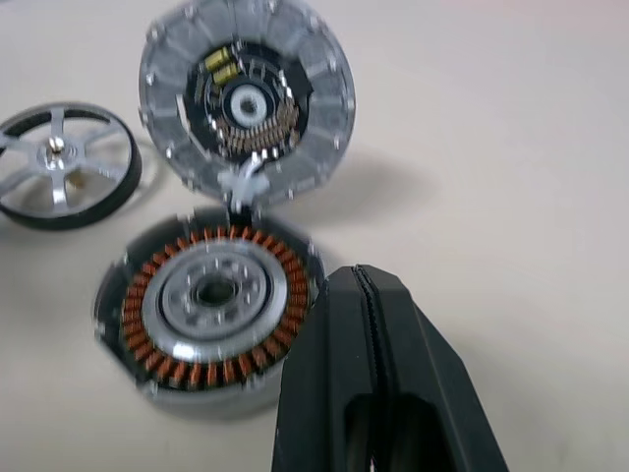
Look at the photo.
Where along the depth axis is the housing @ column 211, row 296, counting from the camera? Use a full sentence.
The distance from the camera to the housing @ column 211, row 296 is 15.8 cm.

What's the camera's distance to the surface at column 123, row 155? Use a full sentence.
The image puts the surface at column 123, row 155 at a depth of 25.3 cm.

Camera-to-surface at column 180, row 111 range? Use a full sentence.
In camera coordinates, the surface at column 180, row 111 has a depth of 16.7 cm.

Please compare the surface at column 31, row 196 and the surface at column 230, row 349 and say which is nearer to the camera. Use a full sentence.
In the comparison between the surface at column 31, row 196 and the surface at column 230, row 349, the closer to the camera is the surface at column 230, row 349.

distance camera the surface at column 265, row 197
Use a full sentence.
The range from the camera to the surface at column 265, row 197 is 18.1 cm.

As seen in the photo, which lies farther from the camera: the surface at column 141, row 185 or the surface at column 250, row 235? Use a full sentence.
Comparing how far the surface at column 141, row 185 and the surface at column 250, row 235 are from the camera, the farther is the surface at column 141, row 185.

